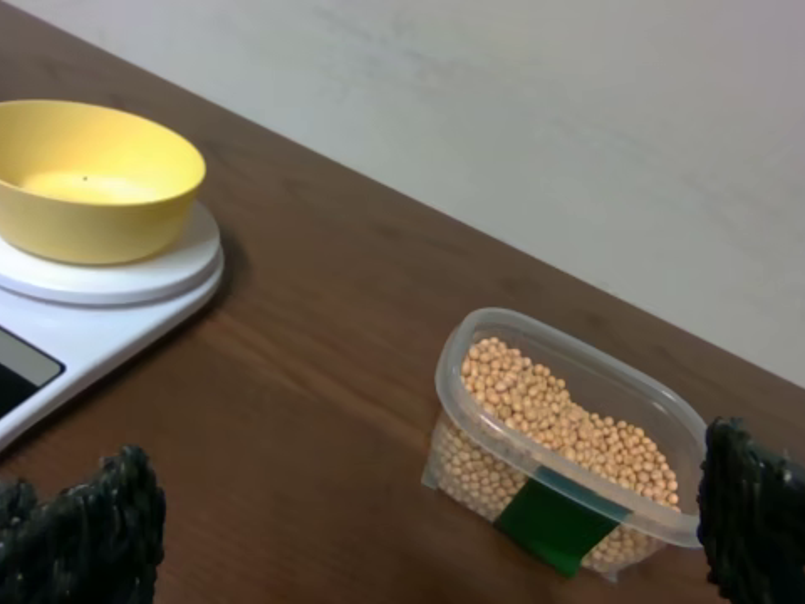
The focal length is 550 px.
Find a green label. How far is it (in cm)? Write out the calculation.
Position in the image: (545, 520)
Edge pixels: (519, 491), (596, 543)
Apparent size = √((596 - 519)² + (543 - 491)²) = 93 px
Physical size ≈ 4.4 cm
Depth = focal length × physical size / apparent size = 550 × 4.4 / 93 = 26.0 cm
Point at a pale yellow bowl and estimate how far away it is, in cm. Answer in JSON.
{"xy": [83, 175], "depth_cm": 33.8}
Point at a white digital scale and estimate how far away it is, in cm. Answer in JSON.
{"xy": [12, 326], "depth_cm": 26.1}
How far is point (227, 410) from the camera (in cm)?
29.4
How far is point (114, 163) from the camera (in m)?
0.34
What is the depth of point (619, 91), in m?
0.51
